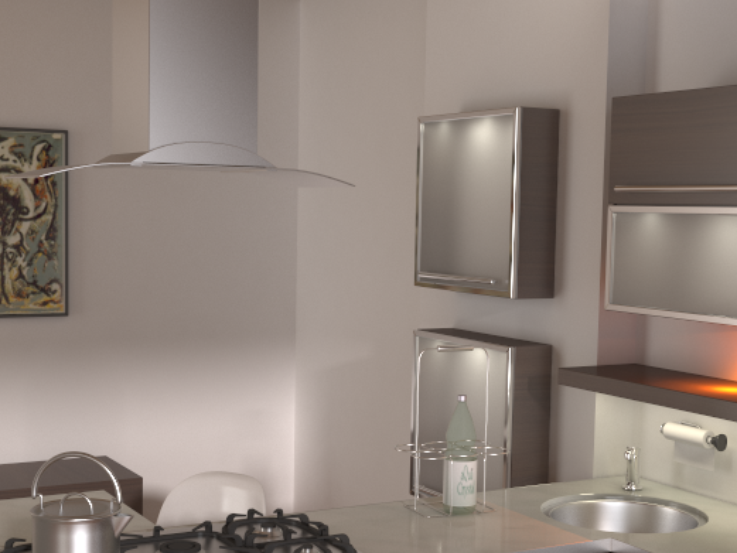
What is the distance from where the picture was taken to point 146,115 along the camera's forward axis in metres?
2.67

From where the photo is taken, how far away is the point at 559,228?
13.1 ft

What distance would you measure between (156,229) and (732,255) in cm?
316

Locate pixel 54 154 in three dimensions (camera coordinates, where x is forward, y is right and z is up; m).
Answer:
(5.42, -1.34, 0.52)

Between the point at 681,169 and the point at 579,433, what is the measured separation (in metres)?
1.01

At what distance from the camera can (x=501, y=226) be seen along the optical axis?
3.99 metres

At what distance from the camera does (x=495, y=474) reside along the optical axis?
402 cm

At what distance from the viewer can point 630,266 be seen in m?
3.45

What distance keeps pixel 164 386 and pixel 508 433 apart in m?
2.24

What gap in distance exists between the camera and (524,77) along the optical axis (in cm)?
414

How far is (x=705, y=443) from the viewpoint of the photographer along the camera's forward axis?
3.51 m

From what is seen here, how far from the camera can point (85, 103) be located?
18.0 feet

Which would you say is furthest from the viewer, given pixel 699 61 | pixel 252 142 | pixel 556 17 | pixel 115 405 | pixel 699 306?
pixel 115 405

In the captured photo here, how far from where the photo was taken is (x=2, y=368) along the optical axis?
5.37 m

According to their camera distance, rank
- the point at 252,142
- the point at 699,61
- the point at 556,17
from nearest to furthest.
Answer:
the point at 252,142, the point at 699,61, the point at 556,17

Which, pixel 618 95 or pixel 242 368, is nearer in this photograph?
pixel 618 95

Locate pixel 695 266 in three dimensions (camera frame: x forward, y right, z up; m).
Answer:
(3.23, 0.85, 0.03)

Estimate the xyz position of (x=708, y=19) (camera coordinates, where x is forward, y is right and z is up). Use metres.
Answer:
(3.61, 0.98, 0.74)

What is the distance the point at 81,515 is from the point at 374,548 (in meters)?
0.76

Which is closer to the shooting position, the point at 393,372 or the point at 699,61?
the point at 699,61

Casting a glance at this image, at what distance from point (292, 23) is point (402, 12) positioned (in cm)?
96

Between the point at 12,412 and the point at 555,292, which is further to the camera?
the point at 12,412

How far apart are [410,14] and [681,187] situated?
2123mm
